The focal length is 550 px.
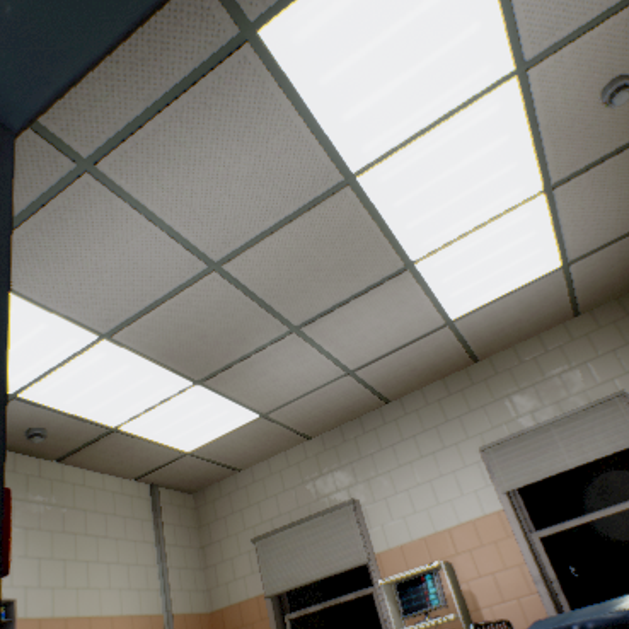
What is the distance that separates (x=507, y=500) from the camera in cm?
482

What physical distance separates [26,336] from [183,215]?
145 cm

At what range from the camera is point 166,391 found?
457cm

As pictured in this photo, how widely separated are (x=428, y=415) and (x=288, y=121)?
3596mm

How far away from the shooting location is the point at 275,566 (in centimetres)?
556

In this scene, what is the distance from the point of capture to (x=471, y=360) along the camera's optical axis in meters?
5.48

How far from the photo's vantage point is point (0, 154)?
1.21 meters

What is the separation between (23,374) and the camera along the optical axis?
393 centimetres

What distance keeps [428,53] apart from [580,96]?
1.02 meters

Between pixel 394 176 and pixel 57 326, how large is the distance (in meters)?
2.37

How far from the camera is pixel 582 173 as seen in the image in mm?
3739

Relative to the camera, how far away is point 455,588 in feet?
14.1

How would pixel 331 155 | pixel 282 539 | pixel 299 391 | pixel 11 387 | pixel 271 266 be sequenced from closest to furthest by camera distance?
pixel 331 155 → pixel 271 266 → pixel 11 387 → pixel 299 391 → pixel 282 539

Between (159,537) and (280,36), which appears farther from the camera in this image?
(159,537)

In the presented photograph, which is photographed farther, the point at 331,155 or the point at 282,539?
the point at 282,539

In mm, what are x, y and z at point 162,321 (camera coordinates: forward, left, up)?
(3851, 1070, -70)

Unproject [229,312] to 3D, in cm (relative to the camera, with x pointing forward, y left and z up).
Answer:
(396, 62, -1)

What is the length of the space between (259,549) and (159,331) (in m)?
3.12

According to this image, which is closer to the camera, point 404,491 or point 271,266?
point 271,266

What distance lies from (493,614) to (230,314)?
343 centimetres

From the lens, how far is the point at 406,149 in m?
3.21

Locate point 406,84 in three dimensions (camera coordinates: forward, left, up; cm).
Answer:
(290, -45, 111)

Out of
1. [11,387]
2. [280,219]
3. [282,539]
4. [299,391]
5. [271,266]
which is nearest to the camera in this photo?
[280,219]
